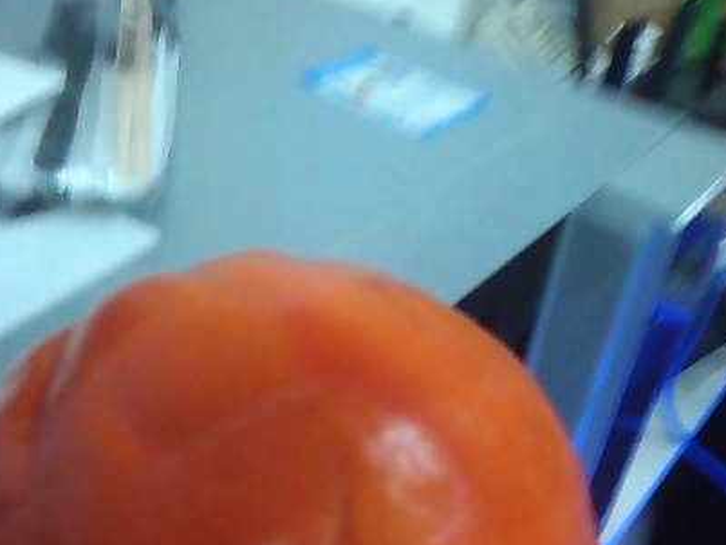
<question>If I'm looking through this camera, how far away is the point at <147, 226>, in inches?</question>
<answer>9.1 in</answer>
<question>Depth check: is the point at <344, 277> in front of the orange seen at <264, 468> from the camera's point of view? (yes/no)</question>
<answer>no</answer>
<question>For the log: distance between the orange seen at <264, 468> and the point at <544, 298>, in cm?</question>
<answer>24.3 cm</answer>
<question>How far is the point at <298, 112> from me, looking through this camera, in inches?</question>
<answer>11.7 in</answer>
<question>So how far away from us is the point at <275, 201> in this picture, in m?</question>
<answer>0.250 m</answer>
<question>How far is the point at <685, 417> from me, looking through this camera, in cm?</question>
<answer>56.9 cm</answer>
